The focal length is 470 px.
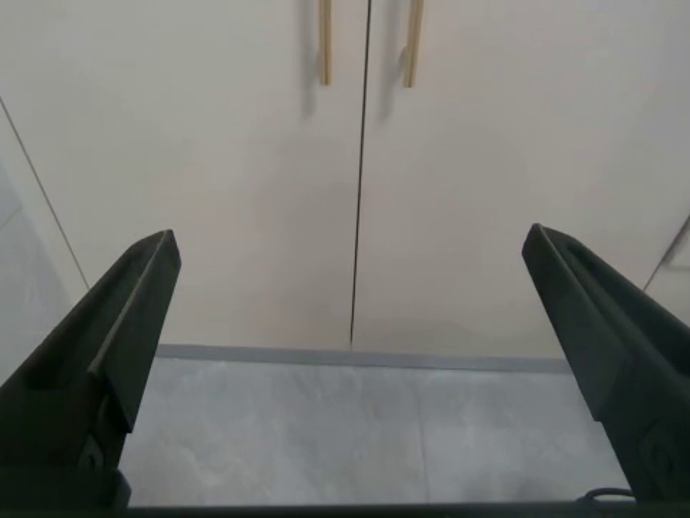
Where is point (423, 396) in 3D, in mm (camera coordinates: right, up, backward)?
(127, -223, -771)

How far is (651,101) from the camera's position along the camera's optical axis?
411 mm

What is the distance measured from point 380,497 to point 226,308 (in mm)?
354

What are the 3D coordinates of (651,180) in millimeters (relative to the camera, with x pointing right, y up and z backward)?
(292, 75, -463)

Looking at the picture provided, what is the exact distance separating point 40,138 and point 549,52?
459 millimetres

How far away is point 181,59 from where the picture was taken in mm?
387

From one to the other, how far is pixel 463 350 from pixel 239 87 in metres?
0.452

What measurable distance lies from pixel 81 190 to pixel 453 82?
1.239 feet

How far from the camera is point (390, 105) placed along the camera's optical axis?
1.355 ft

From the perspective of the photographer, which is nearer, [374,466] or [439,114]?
[439,114]

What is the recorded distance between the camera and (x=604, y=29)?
373 millimetres

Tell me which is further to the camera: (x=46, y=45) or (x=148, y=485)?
(x=148, y=485)

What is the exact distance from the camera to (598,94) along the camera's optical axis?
1.334ft

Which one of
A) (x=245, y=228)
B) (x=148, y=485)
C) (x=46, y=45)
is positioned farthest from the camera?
(x=148, y=485)

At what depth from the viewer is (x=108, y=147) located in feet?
1.444

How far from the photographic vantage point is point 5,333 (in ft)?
1.550

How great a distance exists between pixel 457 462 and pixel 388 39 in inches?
23.22

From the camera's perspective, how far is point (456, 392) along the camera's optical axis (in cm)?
78.0

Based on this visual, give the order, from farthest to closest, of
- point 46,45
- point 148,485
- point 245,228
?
1. point 148,485
2. point 245,228
3. point 46,45

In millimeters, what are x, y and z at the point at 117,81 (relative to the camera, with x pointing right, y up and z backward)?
(-197, 154, -399)

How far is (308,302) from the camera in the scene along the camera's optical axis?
57.6 cm

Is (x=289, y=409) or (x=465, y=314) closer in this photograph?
(x=465, y=314)

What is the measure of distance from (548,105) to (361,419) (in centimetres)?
52.5
